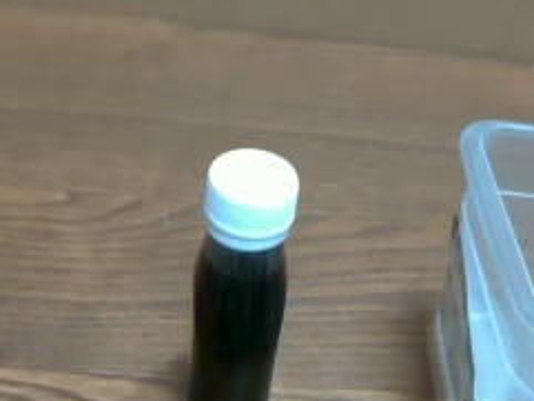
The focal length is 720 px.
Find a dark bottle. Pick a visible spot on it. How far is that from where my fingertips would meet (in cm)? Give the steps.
Where the fingertips would meet: pixel (278, 398), depth ≈ 9.5 cm
Dark bottle: pixel (251, 189), depth ≈ 22.4 cm
Forward = object depth - fingertip depth = 22.4 - 9.5 = 12.9 cm
Right of the fingertips ≈ -1.0 cm
Down from the fingertips ≈ -1.9 cm
Total distance = √(forward² + right² + down²) = √(12.9² + (-1.0)² + (-1.9)²) = 13.1 cm
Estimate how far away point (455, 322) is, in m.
0.297
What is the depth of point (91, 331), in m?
0.311
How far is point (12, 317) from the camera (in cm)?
31.1
